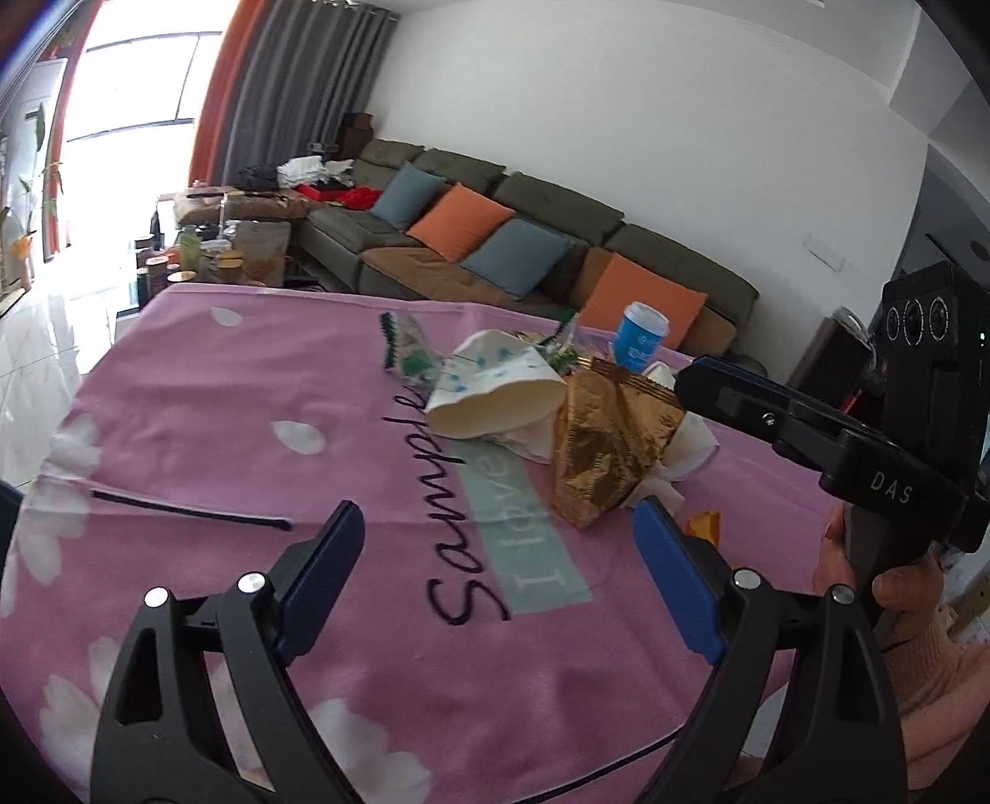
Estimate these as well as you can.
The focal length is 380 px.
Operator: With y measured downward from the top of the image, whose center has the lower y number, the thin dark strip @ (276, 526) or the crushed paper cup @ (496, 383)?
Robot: The crushed paper cup.
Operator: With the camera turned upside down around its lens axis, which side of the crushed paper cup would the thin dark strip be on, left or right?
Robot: Right.
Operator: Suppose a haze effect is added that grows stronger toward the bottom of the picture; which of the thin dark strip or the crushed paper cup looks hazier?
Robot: The thin dark strip.
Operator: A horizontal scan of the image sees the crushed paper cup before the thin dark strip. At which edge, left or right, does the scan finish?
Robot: Left.
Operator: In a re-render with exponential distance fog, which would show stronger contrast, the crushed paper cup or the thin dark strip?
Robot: The thin dark strip.
